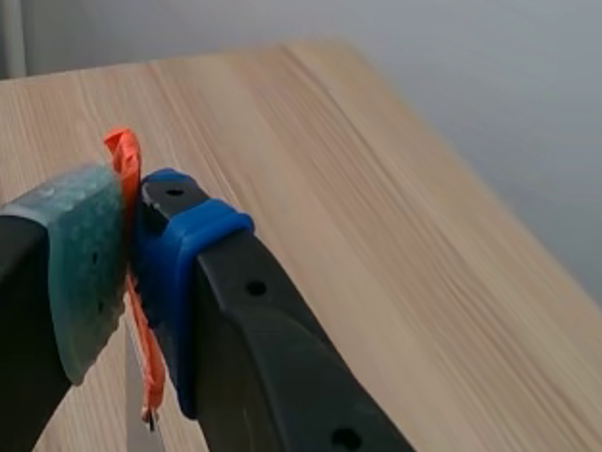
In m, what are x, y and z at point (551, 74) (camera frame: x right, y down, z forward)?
(0.298, -0.184, 0.940)

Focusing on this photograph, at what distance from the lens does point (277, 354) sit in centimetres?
7.8

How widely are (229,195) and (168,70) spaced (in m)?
0.182

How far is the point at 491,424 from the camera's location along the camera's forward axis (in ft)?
1.656

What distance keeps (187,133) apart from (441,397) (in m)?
0.309

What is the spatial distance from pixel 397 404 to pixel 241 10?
2.287 ft

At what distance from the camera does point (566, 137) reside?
3.242 feet

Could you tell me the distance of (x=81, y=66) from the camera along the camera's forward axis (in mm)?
1222

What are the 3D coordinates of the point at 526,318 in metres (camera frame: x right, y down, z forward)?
(0.161, 0.066, 0.575)

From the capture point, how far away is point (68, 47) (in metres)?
1.206

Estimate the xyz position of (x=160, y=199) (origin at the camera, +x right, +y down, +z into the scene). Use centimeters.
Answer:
(-2.1, -0.4, 11.2)

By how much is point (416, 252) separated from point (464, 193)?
3.64 inches

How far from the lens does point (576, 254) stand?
109.5 centimetres

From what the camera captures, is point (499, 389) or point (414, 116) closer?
point (499, 389)

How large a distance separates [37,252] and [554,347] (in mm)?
516

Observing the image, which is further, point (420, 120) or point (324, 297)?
point (420, 120)

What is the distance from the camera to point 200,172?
62.8 centimetres

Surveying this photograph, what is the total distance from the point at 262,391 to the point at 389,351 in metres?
0.469

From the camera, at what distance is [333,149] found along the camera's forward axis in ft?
2.236

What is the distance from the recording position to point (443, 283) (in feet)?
1.920

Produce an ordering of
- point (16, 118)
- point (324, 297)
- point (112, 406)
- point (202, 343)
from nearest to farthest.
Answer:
point (202, 343) → point (112, 406) → point (324, 297) → point (16, 118)

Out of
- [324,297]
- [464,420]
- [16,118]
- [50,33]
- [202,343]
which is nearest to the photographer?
[202,343]
